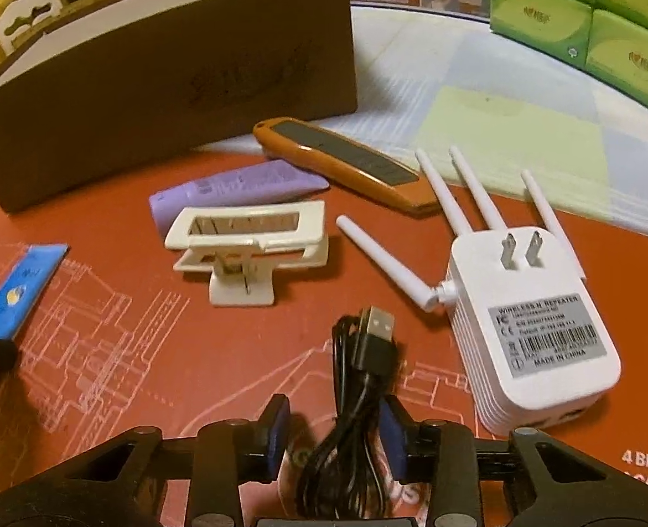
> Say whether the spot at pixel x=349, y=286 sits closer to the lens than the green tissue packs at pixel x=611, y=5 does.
yes
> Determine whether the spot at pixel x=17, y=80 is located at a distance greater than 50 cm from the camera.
no
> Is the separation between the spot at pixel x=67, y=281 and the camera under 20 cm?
no
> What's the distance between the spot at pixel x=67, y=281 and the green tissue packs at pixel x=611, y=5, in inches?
20.7 in
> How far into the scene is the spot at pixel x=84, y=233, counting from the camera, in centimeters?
27.1 cm
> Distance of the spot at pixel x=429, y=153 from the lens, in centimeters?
27.4 cm
